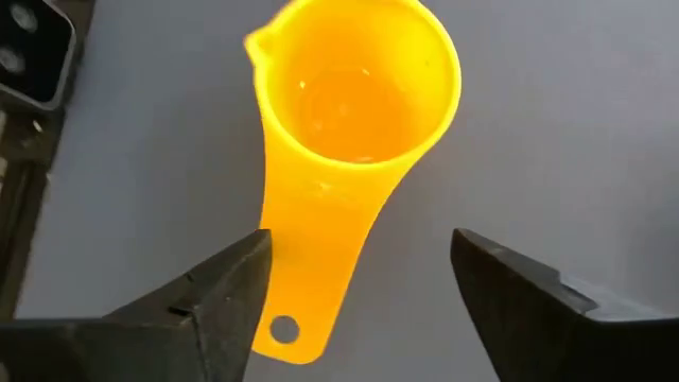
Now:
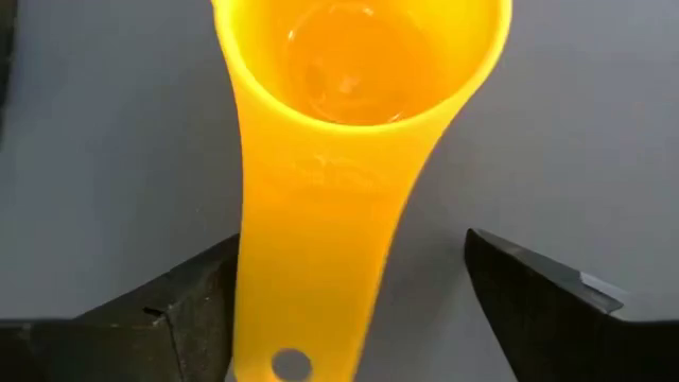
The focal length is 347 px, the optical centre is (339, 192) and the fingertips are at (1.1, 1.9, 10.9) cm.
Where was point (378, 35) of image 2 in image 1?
[372, 90]
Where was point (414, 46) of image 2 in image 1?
[397, 103]
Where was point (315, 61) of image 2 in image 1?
[320, 107]
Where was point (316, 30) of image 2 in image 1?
[324, 83]
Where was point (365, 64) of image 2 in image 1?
[360, 110]
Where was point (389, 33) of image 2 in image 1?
[381, 90]
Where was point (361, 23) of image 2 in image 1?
[360, 80]
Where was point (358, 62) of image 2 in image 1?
[354, 108]
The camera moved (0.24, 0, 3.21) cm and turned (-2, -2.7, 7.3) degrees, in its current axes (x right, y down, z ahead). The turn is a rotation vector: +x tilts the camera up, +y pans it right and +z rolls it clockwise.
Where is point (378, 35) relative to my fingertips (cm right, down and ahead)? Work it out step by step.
Match in image 1: (372, 90)
Lens distortion: small
Corrected for the turn = (372, 90) rotated by (2, 2.7, -7.3) degrees = (375, 72)
Shift in y = 72 − 35 = 37 px
Pixels from centre = 72 − 192 = -120 px
Depth = (focal length × move down − pixels from centre × move ahead) / shift = (347 × 0 − (-120) × 3.21) / 37 = (0 − (-385.2)) / 37 = 385.2 / 37 = 10.4 cm
Right of the camera = (x − centre x) × depth / focal length = (378 − 339) × 10.4 / 347 = 1.2 cm
Down from the camera = (y − centre y) × depth / focal length = (35 − 192) × 10.4 / 347 = -4.7 cm
From the fingertips = (right, down, depth) − fingertips = (1.2, -4.7, 10.4) − (1.1, 1.9, 10.9) = (0.1, -6.6, -0.5) cm
Would the fingertips close on that exact spot? no
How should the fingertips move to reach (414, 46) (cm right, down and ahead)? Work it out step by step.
Match in image 1: (397, 103)
Lens distortion: small
Corrected for the turn = (397, 103) rotated by (2, 2.7, -7.3) degrees = (402, 81)
Shift in y = 81 − 46 = 35 px
Pixels from centre = 81 − 192 = -111 px
Depth = (focal length × move down − pixels from centre × move ahead) / shift = (347 × 0 − (-111) × 3.21) / 35 = (0 − (-356.31)) / 35 = 356.31 / 35 = 10.2 cm
Right of the camera = (x − centre x) × depth / focal length = (414 − 339) × 10.2 / 347 = 2.2 cm
Down from the camera = (y − centre y) × depth / focal length = (46 − 192) × 10.2 / 347 = -4.3 cm
From the fingertips = (right, down, depth) − fingertips = (2.2, -4.3, 10.2) − (1.1, 1.9, 10.9) = (1.1, -6.2, -0.7) cm
Would the fingertips close on that exact spot? no
